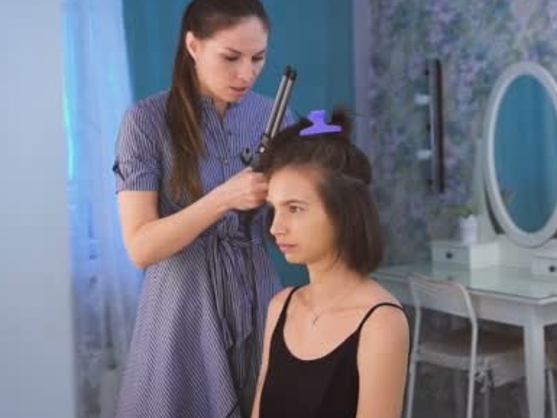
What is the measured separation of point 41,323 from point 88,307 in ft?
7.15

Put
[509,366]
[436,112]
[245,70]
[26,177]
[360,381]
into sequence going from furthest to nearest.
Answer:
[436,112]
[509,366]
[245,70]
[360,381]
[26,177]

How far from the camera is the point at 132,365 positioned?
137cm

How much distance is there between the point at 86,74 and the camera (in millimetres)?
2851

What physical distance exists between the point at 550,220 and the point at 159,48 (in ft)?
4.91

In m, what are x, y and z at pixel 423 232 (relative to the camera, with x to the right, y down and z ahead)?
(0.61, 0.10, 3.62)

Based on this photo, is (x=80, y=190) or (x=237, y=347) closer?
(x=237, y=347)

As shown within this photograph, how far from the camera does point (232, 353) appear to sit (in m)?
1.35

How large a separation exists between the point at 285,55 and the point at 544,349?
149 centimetres

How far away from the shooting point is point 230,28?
4.30ft

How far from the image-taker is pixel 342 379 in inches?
45.3

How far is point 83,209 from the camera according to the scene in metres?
2.92

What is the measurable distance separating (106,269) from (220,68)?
173cm

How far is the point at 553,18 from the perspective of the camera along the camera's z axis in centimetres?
293

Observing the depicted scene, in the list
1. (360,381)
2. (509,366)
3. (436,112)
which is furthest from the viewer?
(436,112)

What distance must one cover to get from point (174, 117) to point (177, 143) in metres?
0.04

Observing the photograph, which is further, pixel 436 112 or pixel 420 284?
pixel 436 112

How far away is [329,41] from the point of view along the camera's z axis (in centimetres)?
357

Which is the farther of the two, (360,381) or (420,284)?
(420,284)

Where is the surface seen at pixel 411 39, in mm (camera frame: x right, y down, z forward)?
(555, -706, 3551)

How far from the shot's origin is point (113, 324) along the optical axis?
2.97 metres

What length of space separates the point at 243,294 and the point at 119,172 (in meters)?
0.27

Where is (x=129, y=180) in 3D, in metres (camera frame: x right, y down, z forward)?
(-0.23, -0.04, 1.33)
